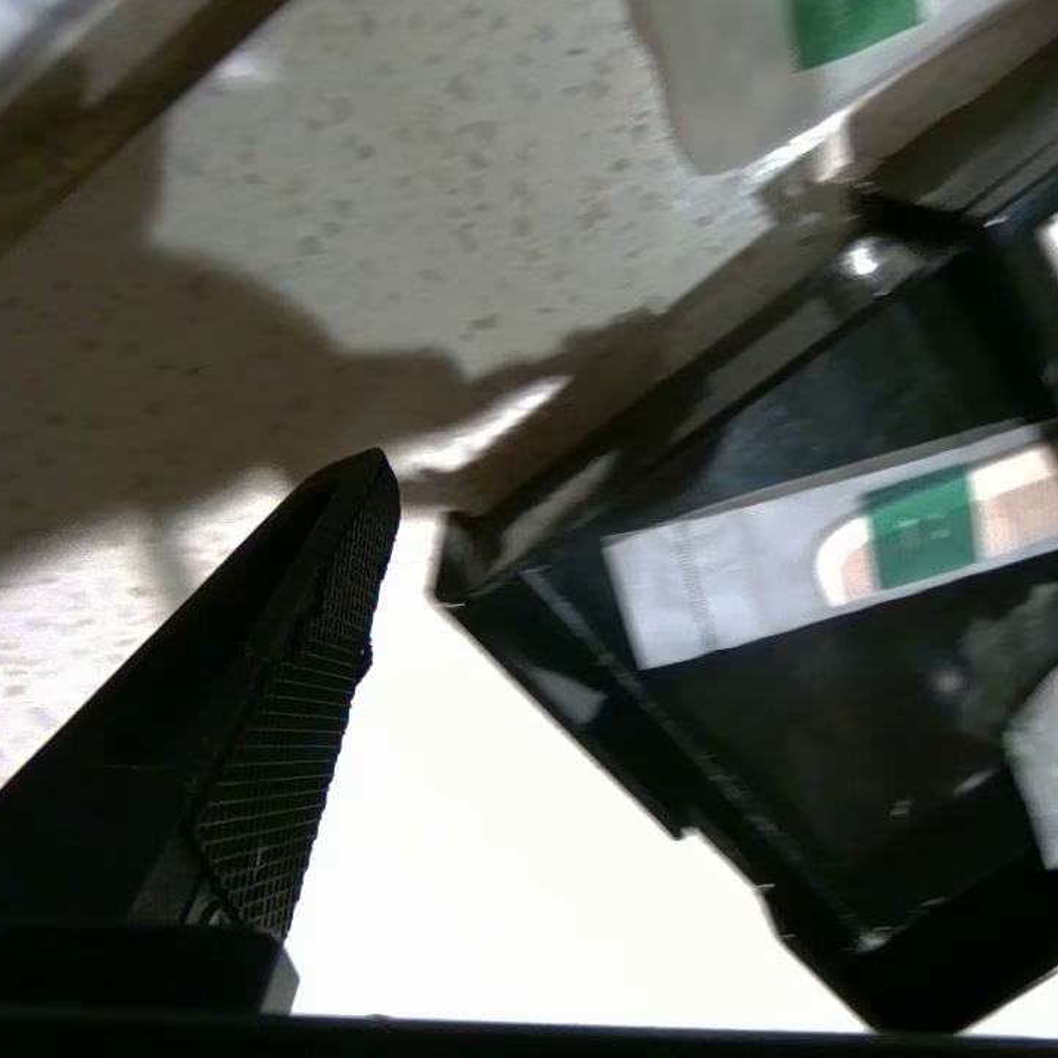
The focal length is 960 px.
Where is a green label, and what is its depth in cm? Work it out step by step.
Position in the image: (915, 510)
Edge pixels: (873, 542), (972, 514)
Size in the image = sqrt((972 - 873)**2 + (542 - 514)**2) = 103 px
Actual size ~ 2.7 cm
Depth = focal length * actual size / size in the image = 960 * 2.7 / 103 = 25.2 cm
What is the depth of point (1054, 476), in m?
0.244
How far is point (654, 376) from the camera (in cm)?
23.3
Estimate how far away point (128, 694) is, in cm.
8.5
